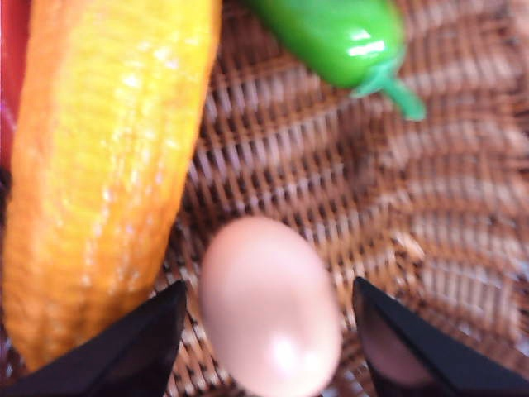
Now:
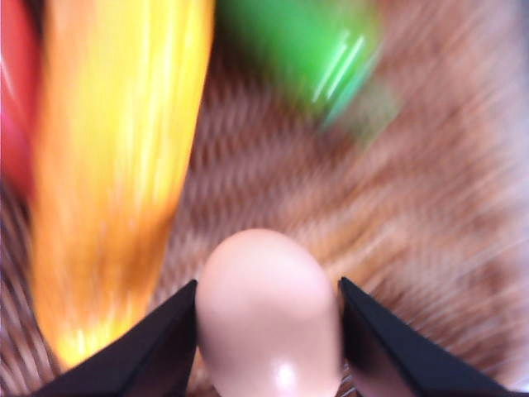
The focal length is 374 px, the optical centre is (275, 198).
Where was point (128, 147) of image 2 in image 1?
[137, 79]
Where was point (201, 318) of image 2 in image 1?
moved
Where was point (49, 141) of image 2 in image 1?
[35, 65]
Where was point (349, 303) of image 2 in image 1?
on the gripper
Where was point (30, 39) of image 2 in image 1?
out of view
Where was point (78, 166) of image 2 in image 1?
[69, 97]
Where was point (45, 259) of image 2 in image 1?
[17, 217]
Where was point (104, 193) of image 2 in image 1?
[101, 136]
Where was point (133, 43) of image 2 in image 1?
out of view
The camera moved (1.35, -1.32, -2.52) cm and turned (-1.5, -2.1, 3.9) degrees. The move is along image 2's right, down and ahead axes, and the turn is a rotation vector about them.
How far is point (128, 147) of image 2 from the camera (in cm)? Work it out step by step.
Same point in image 1: (137, 79)
Lens distortion: small
With the camera's turn undone = (137, 79) rotated by (1.5, 2.1, -3.9) degrees = (143, 79)
Shift in y = 79 - 147 = -68 px
Pixels from centre = 79 - 198 = -119 px
Depth = (focal length * move down - pixels from centre * move ahead) / shift = (374 * (-1.32) - (-119) * (-2.52)) / (-68) = (-493.68 - 299.88) / (-68) = -793.56 / (-68) = 11.7 cm
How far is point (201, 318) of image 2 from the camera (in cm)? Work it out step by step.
Same point in image 1: it moved, so can't triangulate
Depth ~ 10.3 cm
